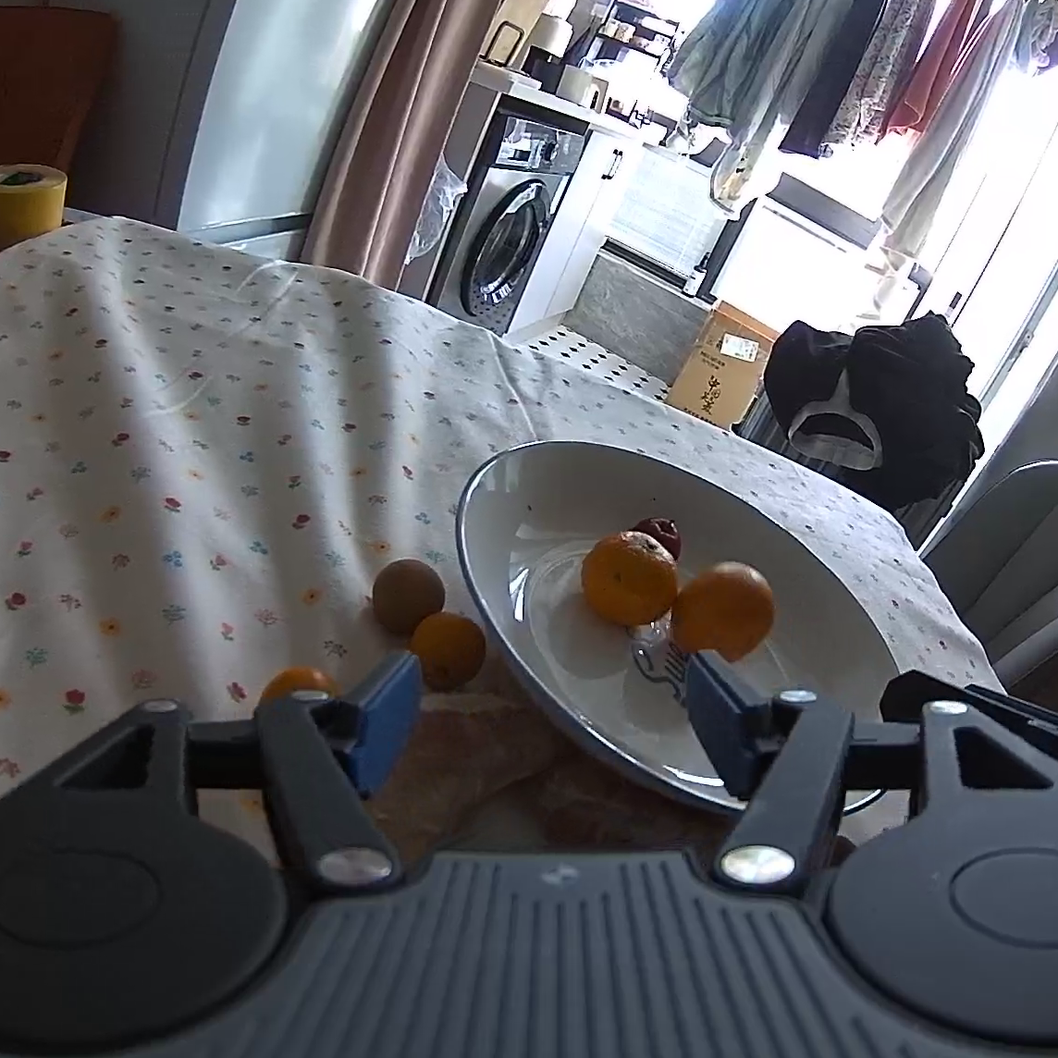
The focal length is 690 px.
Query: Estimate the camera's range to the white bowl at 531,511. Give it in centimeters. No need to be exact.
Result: 29 cm.
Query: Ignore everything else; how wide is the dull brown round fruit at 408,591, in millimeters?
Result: Probably around 27 mm.
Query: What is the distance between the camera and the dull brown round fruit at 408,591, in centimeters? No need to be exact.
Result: I'd estimate 23 cm.
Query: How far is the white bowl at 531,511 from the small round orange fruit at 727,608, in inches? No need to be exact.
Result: They're about 4 in apart.
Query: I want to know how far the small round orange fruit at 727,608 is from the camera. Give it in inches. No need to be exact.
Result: Roughly 10 in.
